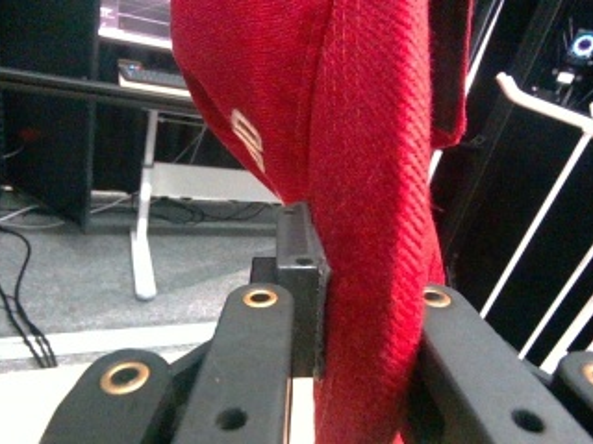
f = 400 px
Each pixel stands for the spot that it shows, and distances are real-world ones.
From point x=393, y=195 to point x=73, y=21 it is 55 inches.
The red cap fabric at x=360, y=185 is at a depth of 3 inches.
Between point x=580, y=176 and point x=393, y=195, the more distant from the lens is point x=580, y=176.
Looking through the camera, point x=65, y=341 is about 46 inches away.
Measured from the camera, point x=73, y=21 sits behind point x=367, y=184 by 42 inches.
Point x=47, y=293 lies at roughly 51 inches from the camera.
